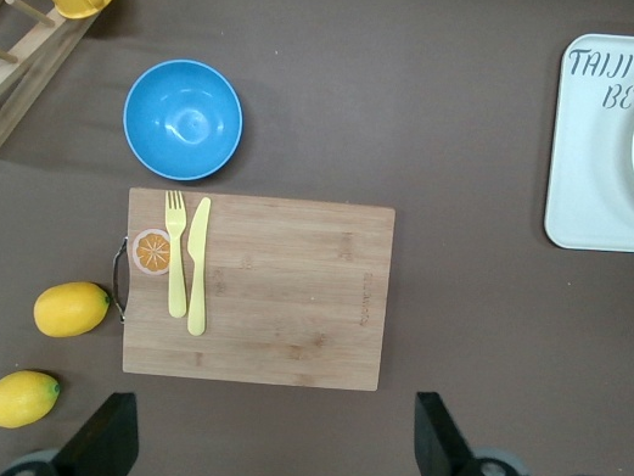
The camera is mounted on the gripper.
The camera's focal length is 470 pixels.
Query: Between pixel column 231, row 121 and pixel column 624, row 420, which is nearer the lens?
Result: Pixel column 231, row 121 is nearer.
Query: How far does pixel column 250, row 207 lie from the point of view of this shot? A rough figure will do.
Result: The camera is 58 centimetres from pixel column 250, row 207.
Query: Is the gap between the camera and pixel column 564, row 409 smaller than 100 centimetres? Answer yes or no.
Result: yes
